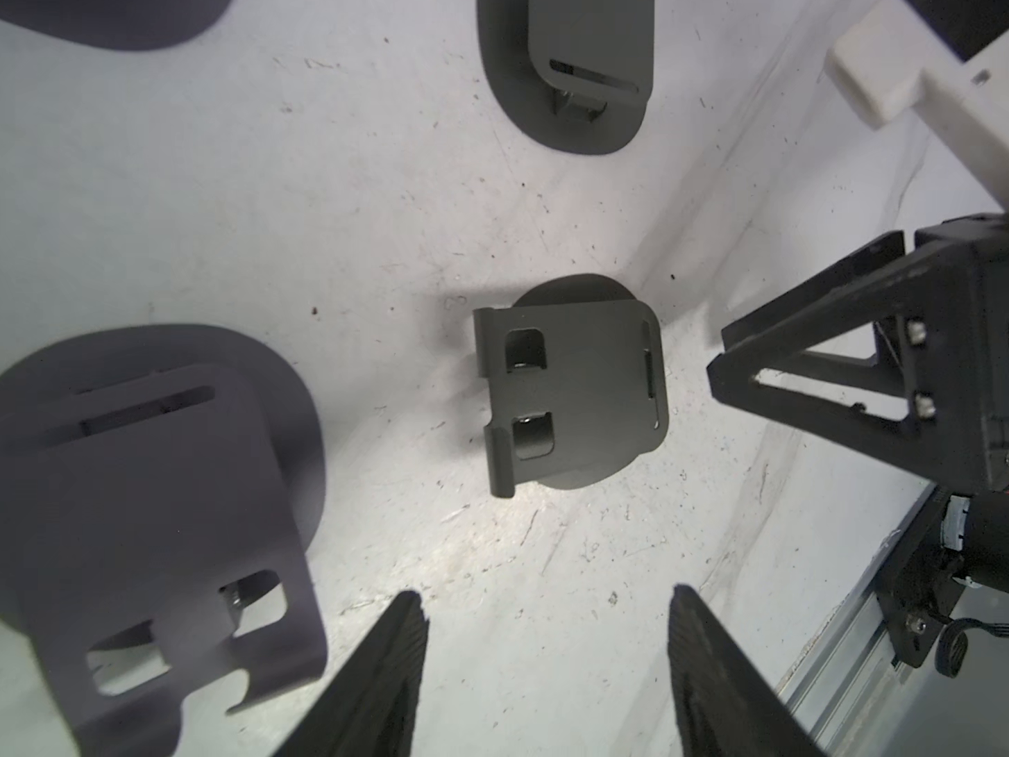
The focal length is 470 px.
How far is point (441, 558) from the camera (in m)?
0.17
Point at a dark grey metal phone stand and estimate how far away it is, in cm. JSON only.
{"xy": [566, 0], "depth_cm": 16.8}
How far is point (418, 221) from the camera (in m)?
0.16
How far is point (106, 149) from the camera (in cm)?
12.4
